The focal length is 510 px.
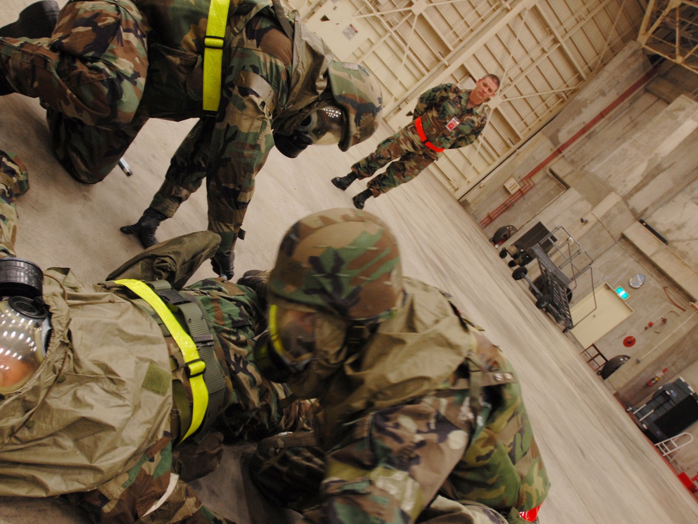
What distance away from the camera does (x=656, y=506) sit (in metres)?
4.42

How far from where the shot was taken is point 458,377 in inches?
51.1

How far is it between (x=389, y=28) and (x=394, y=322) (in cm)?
959

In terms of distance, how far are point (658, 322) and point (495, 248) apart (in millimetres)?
3005

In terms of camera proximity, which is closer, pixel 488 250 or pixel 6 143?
pixel 6 143

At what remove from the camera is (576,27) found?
432 inches

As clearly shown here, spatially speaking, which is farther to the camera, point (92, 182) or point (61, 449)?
point (92, 182)

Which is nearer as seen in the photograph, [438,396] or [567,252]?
[438,396]

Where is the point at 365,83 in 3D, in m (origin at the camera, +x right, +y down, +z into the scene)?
(0.08, -0.87, 2.48)

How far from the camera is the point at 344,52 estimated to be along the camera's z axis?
9573mm

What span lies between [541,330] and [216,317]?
5.65m

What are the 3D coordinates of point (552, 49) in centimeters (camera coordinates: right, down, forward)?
(429, -450, 1103)

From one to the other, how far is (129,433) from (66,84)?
129cm

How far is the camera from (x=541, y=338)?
611 centimetres

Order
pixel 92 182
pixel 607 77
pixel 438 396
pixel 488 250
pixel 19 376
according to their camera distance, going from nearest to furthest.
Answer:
pixel 19 376
pixel 438 396
pixel 92 182
pixel 488 250
pixel 607 77

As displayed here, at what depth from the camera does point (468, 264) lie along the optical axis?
634cm

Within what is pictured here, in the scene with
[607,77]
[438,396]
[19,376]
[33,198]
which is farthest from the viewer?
[607,77]

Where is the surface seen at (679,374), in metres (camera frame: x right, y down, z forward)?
(5.50, 1.87, 8.77)

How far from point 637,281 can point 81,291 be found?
10243 mm

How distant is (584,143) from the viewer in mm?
11399

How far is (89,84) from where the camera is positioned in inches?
69.2

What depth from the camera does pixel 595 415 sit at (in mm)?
5381

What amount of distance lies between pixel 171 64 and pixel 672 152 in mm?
10545
